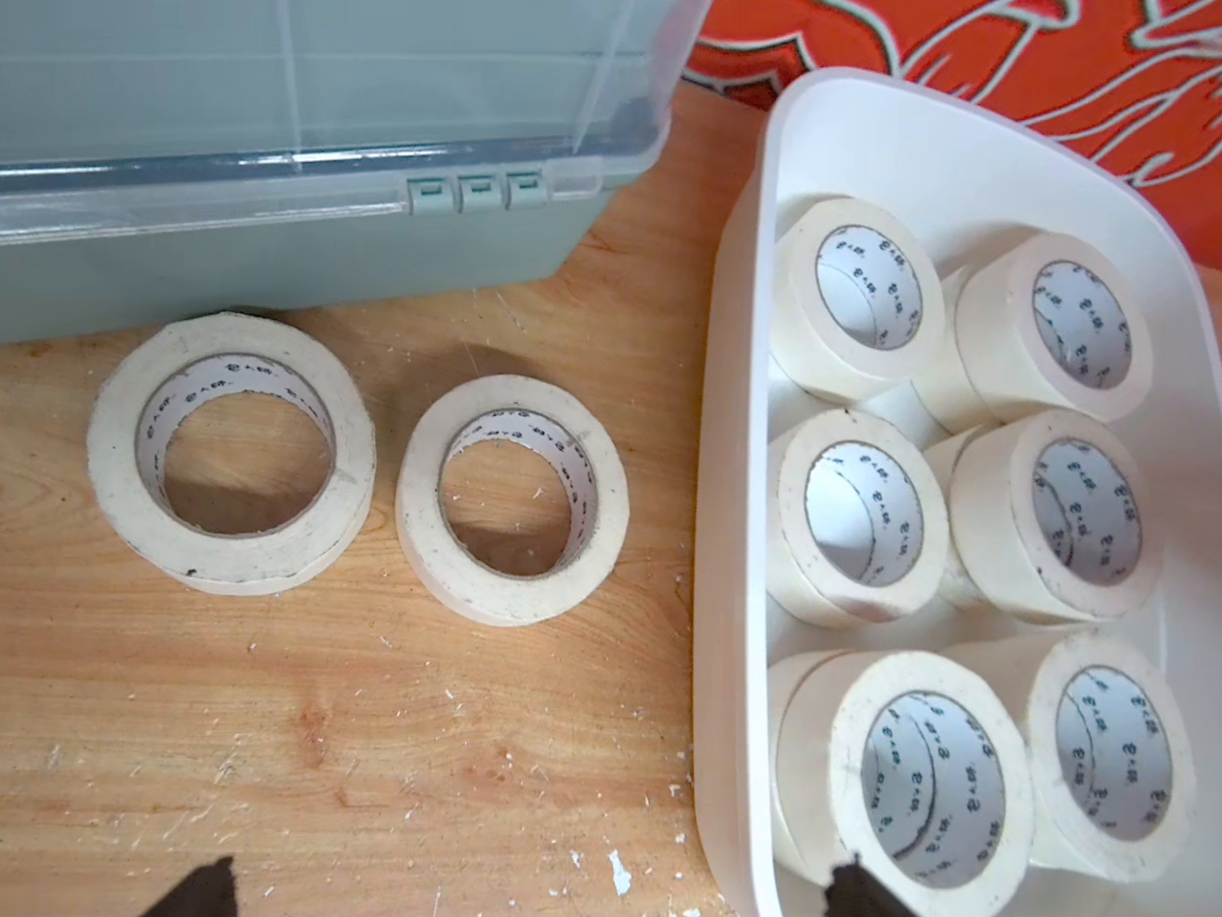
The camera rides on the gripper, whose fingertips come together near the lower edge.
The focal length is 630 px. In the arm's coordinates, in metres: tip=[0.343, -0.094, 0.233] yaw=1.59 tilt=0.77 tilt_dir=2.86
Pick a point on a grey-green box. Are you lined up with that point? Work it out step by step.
Grey-green box: at (103, 289)
Spot straight below the gripper: (392, 774)
Offset right in the image ≈ -0.130 m
Offset up in the image ≈ 0.184 m
Image right, in the arm's axes = (cos(yaw), sin(yaw)) = (cos(1.59), sin(1.59)) = (-0.019, 1.000)
Image up, in the arm's axes = (-sin(yaw), cos(yaw)) = (-1.000, -0.019)
Move = offset right * image right + offset up * image up = -0.130 * (-0.019, 1.000) + 0.184 * (-1.000, -0.019) = (-0.182, -0.133) m
Target = tip + move = (0.343, -0.094) + (-0.182, -0.133) = (0.161, -0.227) m
Length of the move = sqrt((-0.182)^2 + (-0.133)^2) = 0.225 m
Lined up (within 0.02 m)? 0.225 >= 0.02, so no
